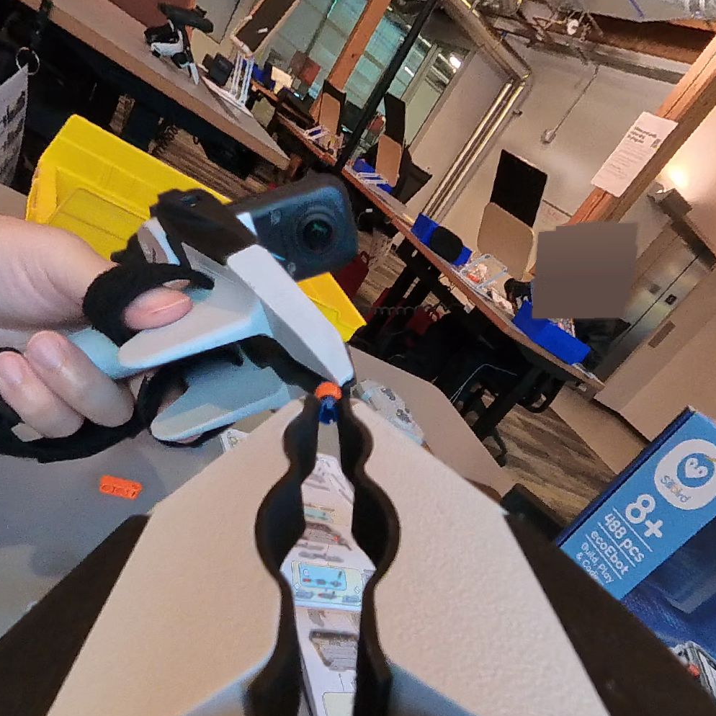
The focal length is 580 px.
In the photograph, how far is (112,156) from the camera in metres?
0.627

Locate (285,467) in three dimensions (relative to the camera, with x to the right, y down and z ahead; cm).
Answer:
(-1.4, 2.1, 10.5)

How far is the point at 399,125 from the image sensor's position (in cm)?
370.0

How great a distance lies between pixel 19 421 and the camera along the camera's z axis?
215 mm

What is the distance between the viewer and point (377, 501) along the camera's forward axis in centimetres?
9.7

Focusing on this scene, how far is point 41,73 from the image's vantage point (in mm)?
1629

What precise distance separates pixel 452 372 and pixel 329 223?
263.2 cm

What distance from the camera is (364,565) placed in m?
0.389

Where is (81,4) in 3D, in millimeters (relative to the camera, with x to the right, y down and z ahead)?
(-787, -960, 1796)

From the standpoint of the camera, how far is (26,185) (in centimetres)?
166.7

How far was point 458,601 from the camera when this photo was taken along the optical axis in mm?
76

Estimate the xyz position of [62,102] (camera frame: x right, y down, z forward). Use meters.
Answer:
(-0.838, -0.689, 1.745)

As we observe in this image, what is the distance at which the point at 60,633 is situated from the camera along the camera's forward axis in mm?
69
